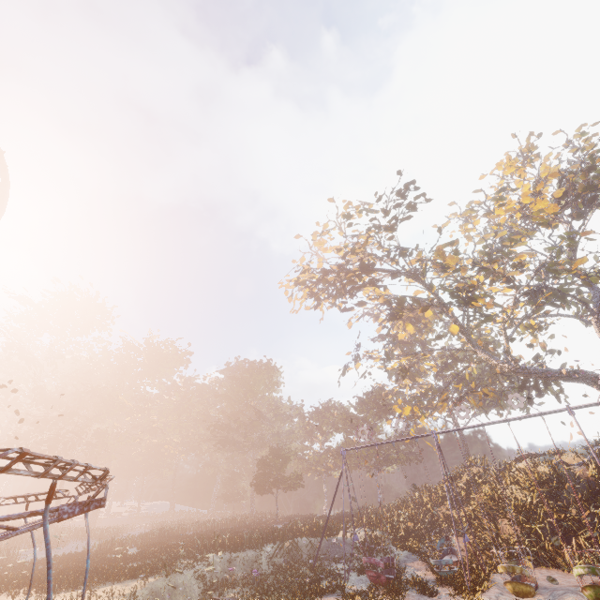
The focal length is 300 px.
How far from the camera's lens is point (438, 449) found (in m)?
15.8

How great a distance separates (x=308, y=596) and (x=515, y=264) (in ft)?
83.3

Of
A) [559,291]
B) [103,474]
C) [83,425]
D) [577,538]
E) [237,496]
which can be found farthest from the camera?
[237,496]

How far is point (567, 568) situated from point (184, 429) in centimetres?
6342

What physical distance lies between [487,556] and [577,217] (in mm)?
31034

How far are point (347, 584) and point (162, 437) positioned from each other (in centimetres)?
5761

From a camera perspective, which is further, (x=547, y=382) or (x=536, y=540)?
(x=547, y=382)

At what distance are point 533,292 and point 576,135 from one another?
14.6 meters

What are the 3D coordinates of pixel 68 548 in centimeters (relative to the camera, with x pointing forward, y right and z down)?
(3434, -2646, 2849)

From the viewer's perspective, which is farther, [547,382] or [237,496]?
[237,496]

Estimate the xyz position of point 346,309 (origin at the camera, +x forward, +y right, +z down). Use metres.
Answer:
(30.47, 4.71, 1.00)

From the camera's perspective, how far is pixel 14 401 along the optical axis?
159 ft

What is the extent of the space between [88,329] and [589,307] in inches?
2966

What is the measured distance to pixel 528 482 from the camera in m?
19.1

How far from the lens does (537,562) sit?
14930 millimetres

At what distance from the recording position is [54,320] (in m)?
58.5

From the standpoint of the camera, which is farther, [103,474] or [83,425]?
[83,425]

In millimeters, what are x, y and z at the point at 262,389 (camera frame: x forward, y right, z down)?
(57844, -7140, 17263)

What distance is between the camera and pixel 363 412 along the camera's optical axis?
53000 millimetres

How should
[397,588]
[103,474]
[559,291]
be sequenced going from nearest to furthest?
[103,474], [397,588], [559,291]

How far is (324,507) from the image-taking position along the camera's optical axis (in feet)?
189

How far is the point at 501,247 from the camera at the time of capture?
1097 inches

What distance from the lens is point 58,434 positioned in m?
44.1
